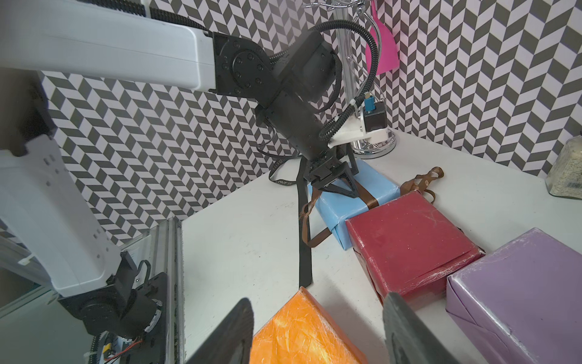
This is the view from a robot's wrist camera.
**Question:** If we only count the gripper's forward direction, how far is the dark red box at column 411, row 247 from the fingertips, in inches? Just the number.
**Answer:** 6.2

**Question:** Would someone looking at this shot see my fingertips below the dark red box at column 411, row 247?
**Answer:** yes

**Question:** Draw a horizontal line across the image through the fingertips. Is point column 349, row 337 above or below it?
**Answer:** below

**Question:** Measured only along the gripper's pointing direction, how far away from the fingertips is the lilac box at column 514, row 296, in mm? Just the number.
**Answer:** 82

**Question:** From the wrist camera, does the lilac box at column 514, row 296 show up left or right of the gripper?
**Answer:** right

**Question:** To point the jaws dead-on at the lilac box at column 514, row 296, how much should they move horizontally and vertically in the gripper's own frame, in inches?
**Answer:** 8.4 right; 3.9 down

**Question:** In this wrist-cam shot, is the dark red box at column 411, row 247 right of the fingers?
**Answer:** yes

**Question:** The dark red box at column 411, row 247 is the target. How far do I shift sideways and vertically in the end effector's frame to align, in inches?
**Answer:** 5.6 right; 4.1 down

